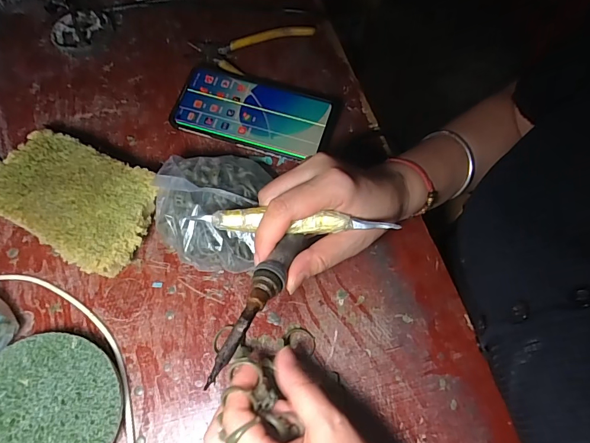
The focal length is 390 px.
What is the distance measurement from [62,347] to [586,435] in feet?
1.07

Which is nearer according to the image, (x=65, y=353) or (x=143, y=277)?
(x=65, y=353)

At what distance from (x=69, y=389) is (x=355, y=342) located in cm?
21.6

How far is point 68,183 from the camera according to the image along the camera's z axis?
0.34 metres

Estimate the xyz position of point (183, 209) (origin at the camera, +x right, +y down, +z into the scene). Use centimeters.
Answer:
(-9.1, -0.9, 32.2)

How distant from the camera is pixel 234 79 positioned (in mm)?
426

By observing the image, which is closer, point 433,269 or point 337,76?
point 433,269

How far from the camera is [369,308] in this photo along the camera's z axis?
33.6 cm

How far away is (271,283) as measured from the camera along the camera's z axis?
0.826 ft

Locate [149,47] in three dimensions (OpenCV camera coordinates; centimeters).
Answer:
(-17.4, -20.9, 47.2)

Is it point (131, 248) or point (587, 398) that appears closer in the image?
point (587, 398)

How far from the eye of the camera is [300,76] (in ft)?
1.50

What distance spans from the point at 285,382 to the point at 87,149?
26.1cm

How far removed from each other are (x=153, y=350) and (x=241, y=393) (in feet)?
0.33

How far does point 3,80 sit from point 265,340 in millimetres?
415

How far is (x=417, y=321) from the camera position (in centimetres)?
33.2

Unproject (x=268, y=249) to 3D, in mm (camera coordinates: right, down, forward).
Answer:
(-19, 19, 273)

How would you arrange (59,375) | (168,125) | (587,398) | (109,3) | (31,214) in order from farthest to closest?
(109,3) > (168,125) > (31,214) > (59,375) > (587,398)

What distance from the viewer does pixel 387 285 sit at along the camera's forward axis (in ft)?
1.13

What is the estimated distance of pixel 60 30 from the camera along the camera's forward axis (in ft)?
1.54

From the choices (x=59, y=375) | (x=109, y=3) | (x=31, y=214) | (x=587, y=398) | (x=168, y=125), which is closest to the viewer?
(x=587, y=398)

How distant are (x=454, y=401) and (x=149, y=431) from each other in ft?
0.76

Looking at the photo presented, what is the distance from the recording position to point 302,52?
47.8cm
